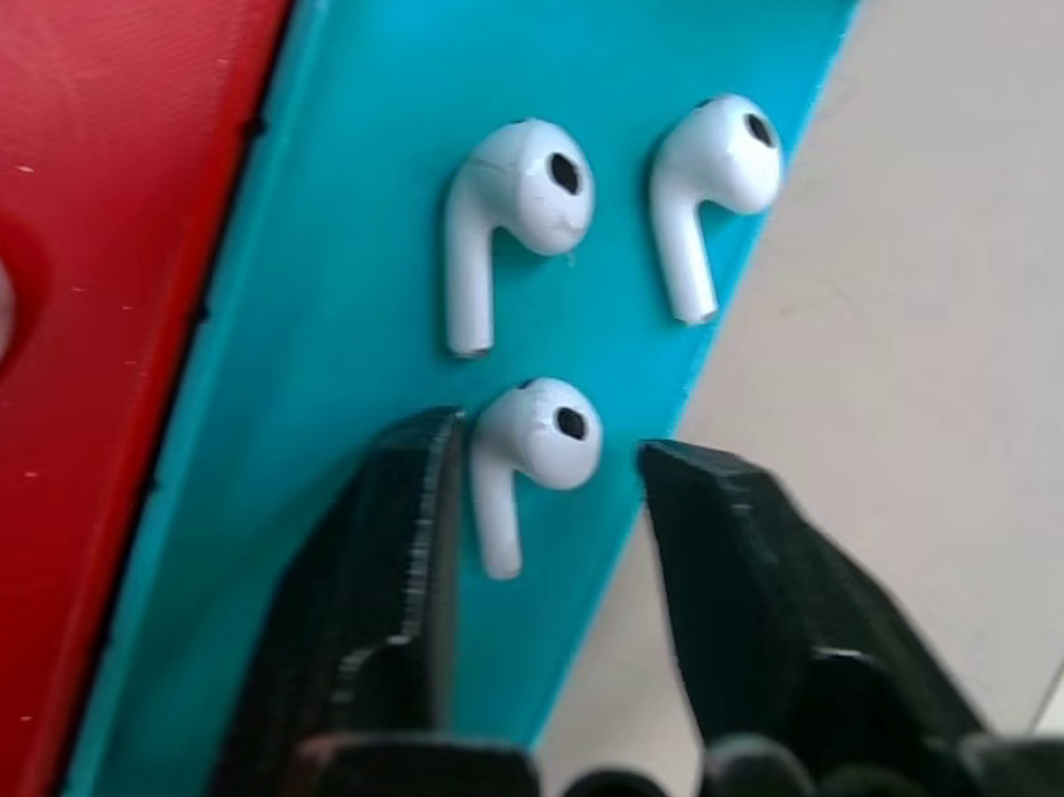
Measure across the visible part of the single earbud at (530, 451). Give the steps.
Physical size ≈ 2.4 cm
Edge pixels: (476, 524), (576, 392)
Size in pixels = √((576 - 476)² + (524 - 392)²) = 166 px
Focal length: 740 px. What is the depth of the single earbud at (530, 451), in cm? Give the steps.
Depth = focal length × physical size / size in pixels = 740 × 2.4 / 166 = 10.7 cm
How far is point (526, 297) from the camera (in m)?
0.10
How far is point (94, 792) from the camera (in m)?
0.09
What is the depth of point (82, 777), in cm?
7.9
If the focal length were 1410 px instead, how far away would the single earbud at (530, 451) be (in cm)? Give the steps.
Depth = focal length × physical size / size in pixels = 1410 × 2.4 / 166 = 20.4 cm
